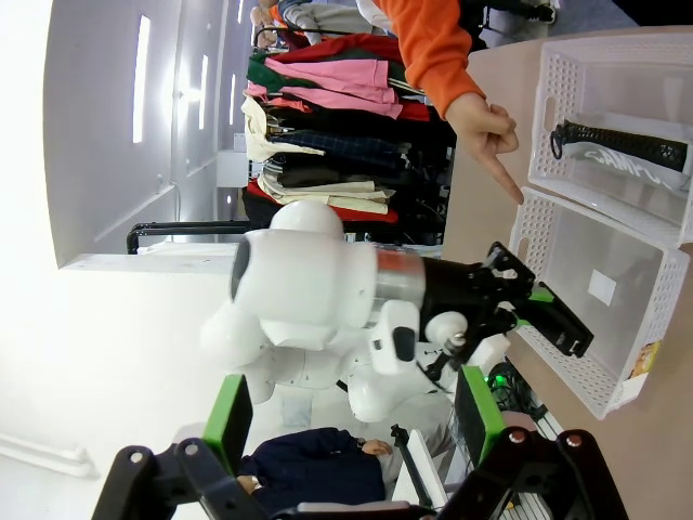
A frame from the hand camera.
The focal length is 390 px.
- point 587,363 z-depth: 18 in
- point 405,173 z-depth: 81 in
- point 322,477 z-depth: 67 in
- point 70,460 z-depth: 83 in
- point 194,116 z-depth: 172 in
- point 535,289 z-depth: 17 in
